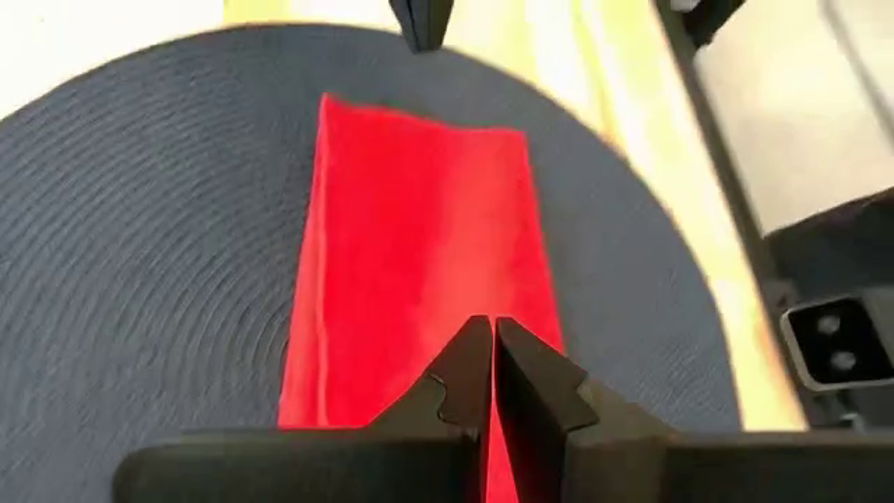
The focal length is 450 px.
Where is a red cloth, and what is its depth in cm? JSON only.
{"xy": [423, 256], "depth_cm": 21.6}
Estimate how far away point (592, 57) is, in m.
0.306
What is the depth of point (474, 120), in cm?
25.9
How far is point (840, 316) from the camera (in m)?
0.224
